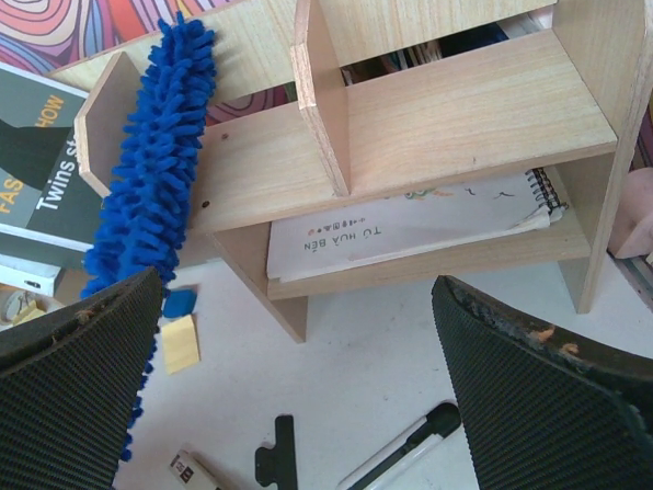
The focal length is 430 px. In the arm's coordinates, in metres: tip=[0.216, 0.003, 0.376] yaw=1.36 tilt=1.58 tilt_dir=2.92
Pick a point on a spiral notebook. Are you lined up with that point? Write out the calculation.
Spiral notebook: pixel (427, 220)
Where the gripper would land if lowered straight down: (438, 486)
Error right in the picture ≈ 0.047 m, after correcting for the viewing angle (in raw pixels, the point is left of the landing spot)
Error up in the picture ≈ 0.205 m
Picture right, in the arm's axes = (cos(yaw), sin(yaw)) = (cos(1.36), sin(1.36)) = (0.209, 0.978)
Picture up, in the arm's axes = (-sin(yaw), cos(yaw)) = (-0.978, 0.209)
Move = error right * picture right + error up * picture up = 0.047 * (0.209, 0.978) + 0.205 * (-0.978, 0.209) = (-0.191, 0.089) m
Target = tip + move = (0.216, 0.003) + (-0.191, 0.089) = (0.025, 0.092) m
Distance to move = sqrt((-0.191)^2 + 0.089^2) = 0.211 m
Lined up (within 0.02 m)? 0.211 >= 0.02, so no
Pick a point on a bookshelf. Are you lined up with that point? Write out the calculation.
Bookshelf: pixel (554, 98)
Where the gripper would land if lowered straight down: (438, 486)
Error right in the picture ≈ 0.157 m
Error up in the picture ≈ 0.202 m
Picture right, in the arm's axes = (cos(yaw), sin(yaw)) = (cos(1.36), sin(1.36)) = (0.209, 0.978)
Picture up, in the arm's axes = (-sin(yaw), cos(yaw)) = (-0.978, 0.209)
Move = error right * picture right + error up * picture up = 0.157 * (0.209, 0.978) + 0.202 * (-0.978, 0.209) = (-0.165, 0.196) m
Target = tip + move = (0.216, 0.003) + (-0.165, 0.196) = (0.051, 0.199) m
Distance to move = sqrt((-0.165)^2 + 0.196^2) = 0.256 m
Lined up (within 0.02 m)? 0.256 >= 0.02, so no
